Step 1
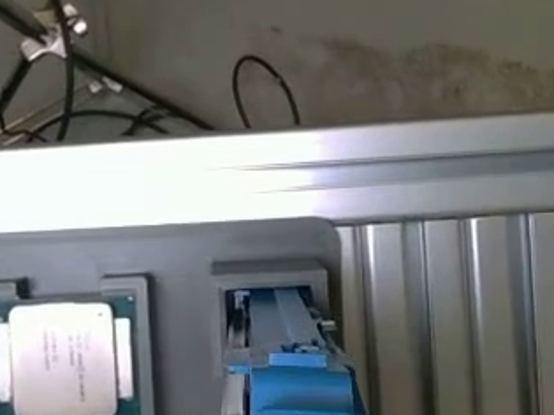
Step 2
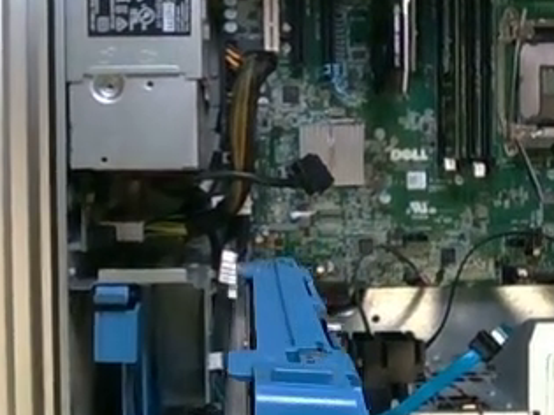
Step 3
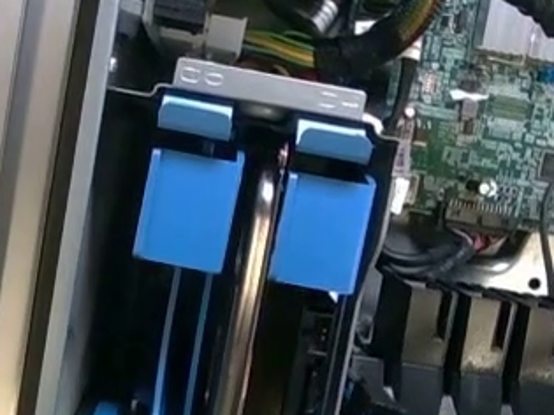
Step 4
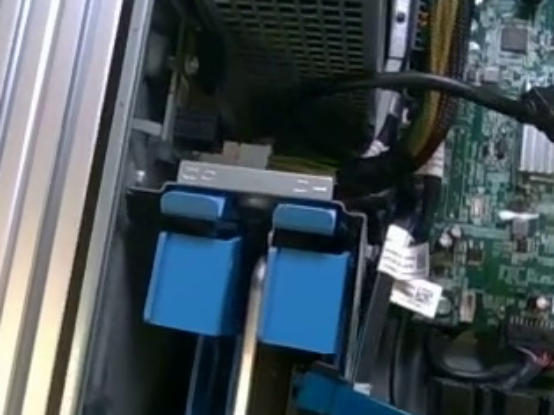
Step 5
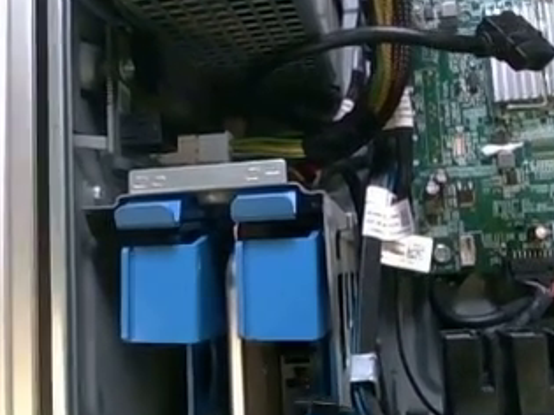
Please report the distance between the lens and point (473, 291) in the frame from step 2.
515 millimeters

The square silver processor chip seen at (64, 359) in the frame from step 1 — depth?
242 millimeters

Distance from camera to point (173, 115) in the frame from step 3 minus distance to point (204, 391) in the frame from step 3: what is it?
-33 millimeters

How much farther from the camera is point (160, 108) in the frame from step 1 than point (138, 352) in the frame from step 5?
813 millimeters

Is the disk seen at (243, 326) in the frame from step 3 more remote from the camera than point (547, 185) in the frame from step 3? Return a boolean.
false

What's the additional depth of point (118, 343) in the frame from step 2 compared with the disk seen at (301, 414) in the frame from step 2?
243 millimeters

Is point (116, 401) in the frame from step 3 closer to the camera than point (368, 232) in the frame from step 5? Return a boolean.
true

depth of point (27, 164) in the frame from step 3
309 millimeters

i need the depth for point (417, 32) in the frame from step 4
313 millimeters

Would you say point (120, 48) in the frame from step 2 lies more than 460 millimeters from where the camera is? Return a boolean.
false

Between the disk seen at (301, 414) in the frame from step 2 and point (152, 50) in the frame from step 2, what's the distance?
259 millimeters

